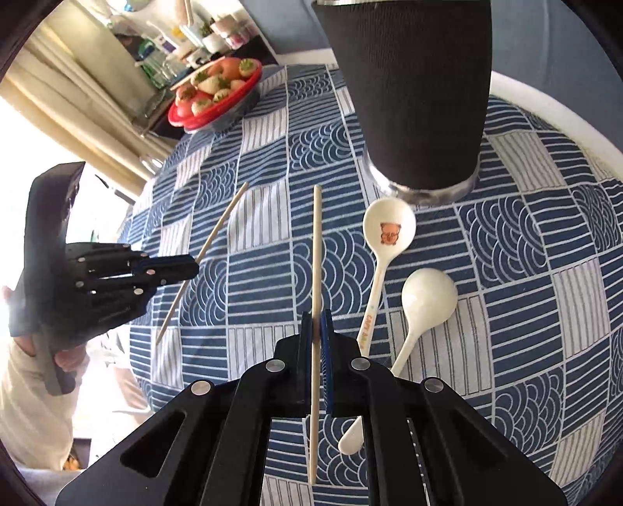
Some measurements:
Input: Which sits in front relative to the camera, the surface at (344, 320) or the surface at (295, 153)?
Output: surface at (344, 320)
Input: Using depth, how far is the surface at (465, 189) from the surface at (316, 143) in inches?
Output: 6.6
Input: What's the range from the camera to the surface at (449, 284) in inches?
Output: 5.8
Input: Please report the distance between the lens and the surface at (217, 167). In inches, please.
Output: 12.4
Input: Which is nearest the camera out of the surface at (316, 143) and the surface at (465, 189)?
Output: surface at (465, 189)
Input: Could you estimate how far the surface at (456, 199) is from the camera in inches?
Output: 6.8
